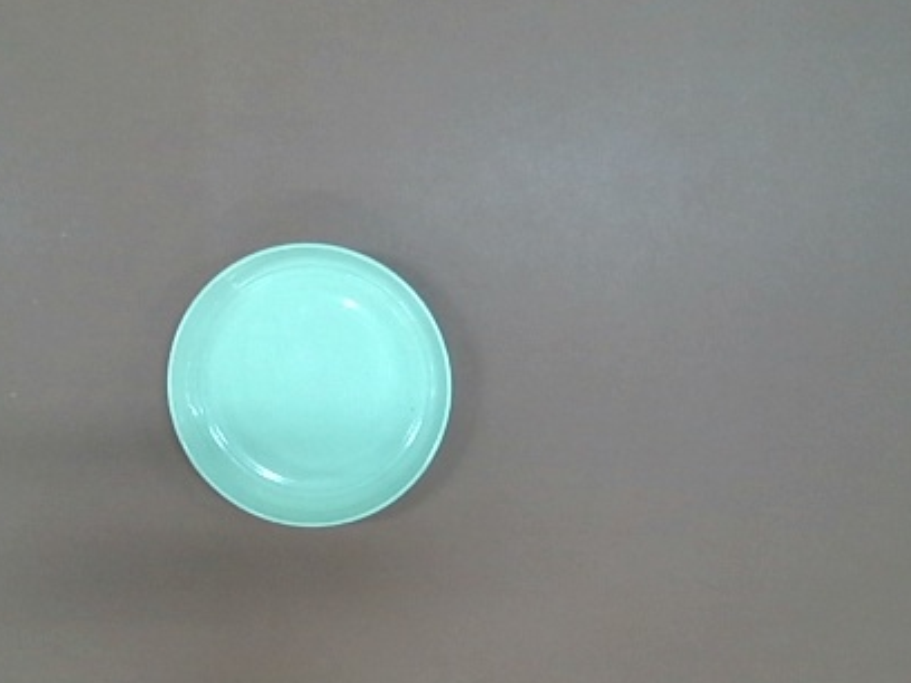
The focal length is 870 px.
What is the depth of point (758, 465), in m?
0.623
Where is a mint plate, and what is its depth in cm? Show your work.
Location: (311, 382)
Opposite edges: (166, 386), (452, 386)
Apparent span = 452 − 166 = 286 px
Physical span ≈ 20.0 cm
Depth = focal length × physical span / apparent span = 870 × 20.0 / 286 = 60.8 cm
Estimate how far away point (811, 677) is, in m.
0.650
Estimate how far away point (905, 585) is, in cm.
63.5
